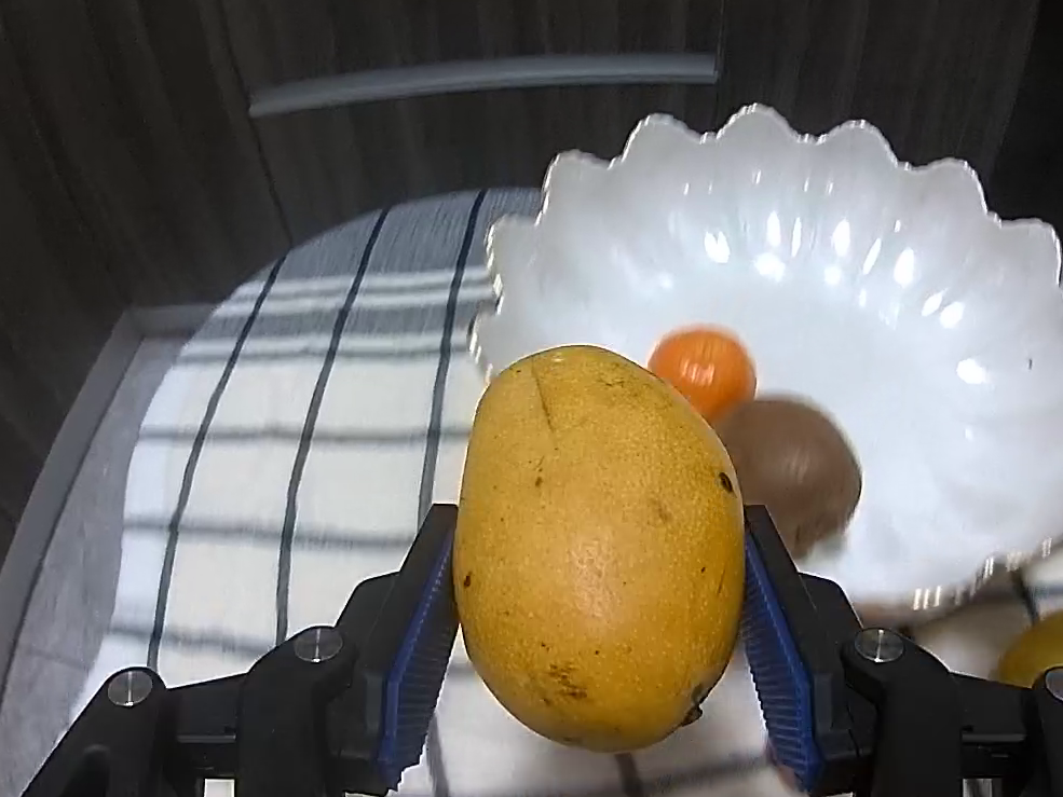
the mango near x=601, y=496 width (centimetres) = 4.5
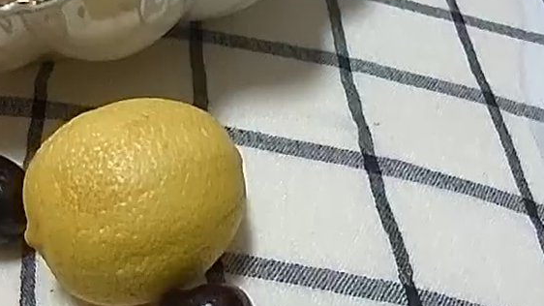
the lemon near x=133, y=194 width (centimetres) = 5.8
